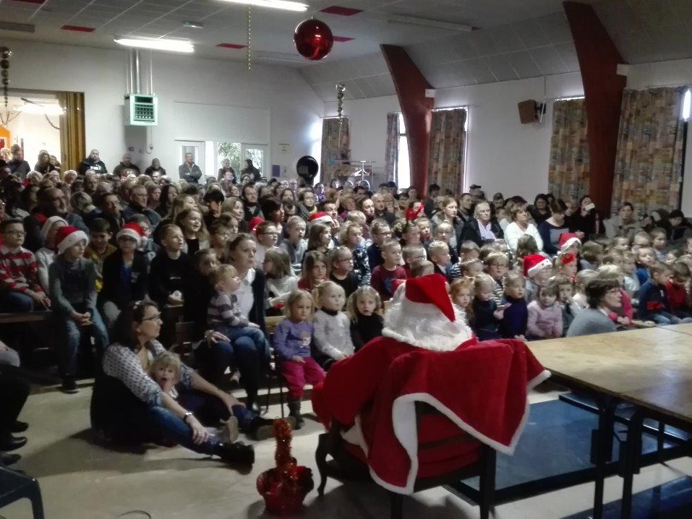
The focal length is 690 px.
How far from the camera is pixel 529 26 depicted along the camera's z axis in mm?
10014

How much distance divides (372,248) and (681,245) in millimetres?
4378

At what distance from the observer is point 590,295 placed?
13.8 feet

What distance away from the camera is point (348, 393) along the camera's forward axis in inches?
98.1

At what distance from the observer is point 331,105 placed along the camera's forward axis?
16865 millimetres

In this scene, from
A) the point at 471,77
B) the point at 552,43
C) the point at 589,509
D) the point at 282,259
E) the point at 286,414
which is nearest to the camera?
the point at 589,509

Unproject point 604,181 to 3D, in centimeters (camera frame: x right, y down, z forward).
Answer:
(374, -113, 987)

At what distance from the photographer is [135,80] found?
14788mm

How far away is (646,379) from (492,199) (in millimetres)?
9902

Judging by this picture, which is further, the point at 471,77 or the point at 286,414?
the point at 471,77

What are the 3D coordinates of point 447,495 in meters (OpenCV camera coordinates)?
(0.46, 1.06, 3.09)

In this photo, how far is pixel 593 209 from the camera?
9153 millimetres

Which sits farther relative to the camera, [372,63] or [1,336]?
[372,63]

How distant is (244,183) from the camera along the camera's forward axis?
9.93 m

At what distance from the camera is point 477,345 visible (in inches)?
94.0

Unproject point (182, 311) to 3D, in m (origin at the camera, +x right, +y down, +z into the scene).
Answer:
(-1.04, 0.33, 4.45)

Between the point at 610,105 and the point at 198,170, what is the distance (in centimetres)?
853

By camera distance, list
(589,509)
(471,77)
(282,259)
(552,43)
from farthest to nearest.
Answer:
(471,77) > (552,43) > (282,259) > (589,509)

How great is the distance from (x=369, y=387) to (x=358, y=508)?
0.79 meters

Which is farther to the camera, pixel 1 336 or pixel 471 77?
pixel 471 77

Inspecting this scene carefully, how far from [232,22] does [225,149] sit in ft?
17.5

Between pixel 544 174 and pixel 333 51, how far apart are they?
16.2ft

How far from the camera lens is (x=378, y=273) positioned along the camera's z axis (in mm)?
5123
